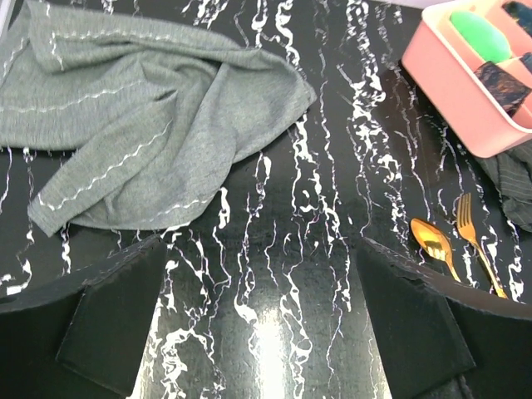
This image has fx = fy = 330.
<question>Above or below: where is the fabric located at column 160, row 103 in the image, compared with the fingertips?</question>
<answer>above</answer>
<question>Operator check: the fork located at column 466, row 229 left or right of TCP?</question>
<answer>right</answer>
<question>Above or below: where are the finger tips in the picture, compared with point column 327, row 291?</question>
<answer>above</answer>
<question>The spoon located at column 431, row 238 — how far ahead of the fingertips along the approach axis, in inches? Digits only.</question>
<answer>6.5</answer>
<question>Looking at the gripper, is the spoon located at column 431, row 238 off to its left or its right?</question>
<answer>right</answer>
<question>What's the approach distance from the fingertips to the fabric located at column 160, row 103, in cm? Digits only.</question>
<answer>25.2</answer>
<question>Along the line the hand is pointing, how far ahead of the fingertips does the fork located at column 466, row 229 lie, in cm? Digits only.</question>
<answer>19.3</answer>
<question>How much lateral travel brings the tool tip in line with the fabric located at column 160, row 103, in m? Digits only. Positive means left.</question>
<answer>0.126</answer>
